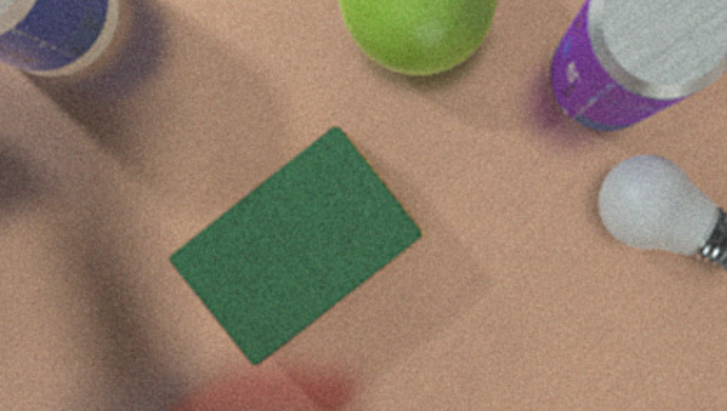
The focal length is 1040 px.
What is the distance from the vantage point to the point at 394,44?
0.43m

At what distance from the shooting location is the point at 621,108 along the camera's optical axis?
39.3cm

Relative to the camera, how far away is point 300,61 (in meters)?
0.49

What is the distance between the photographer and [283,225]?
454mm

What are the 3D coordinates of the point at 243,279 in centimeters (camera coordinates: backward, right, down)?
(-45.5, -5.2, 3.2)

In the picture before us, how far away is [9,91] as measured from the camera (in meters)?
0.50

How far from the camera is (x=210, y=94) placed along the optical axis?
494 mm

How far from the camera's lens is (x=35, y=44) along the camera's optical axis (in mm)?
439

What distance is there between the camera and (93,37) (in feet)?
1.57

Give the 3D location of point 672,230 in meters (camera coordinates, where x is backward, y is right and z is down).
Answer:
(-0.442, 0.134, 0.011)
